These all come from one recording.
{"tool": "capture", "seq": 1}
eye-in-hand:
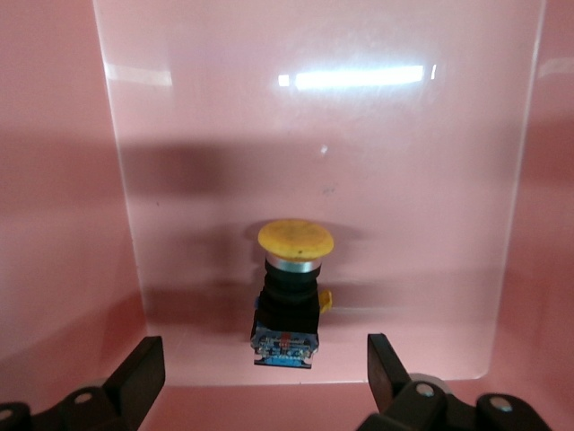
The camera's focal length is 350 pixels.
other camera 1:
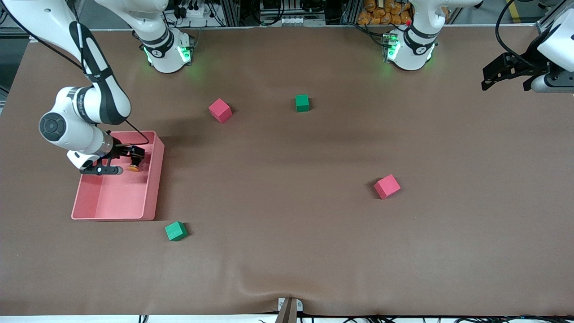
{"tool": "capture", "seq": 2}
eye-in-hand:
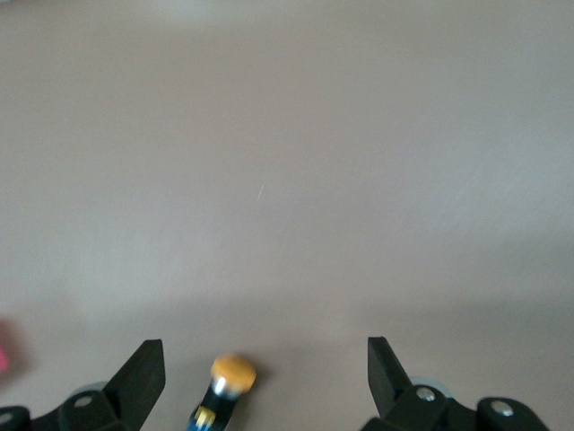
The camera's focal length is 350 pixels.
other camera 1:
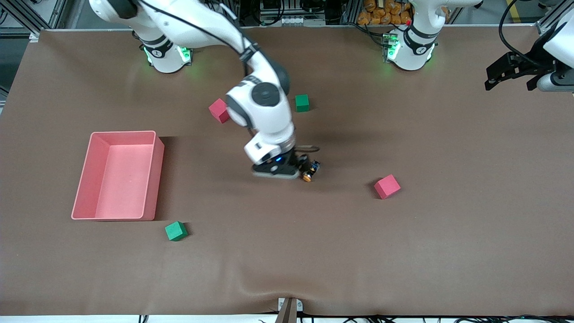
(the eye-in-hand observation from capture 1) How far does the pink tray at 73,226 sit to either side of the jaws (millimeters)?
88 millimeters left

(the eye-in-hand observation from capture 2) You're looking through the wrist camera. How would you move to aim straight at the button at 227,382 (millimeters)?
39 millimeters left, 92 millimeters down

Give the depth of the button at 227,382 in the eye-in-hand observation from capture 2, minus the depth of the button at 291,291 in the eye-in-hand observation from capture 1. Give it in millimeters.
106 millimeters

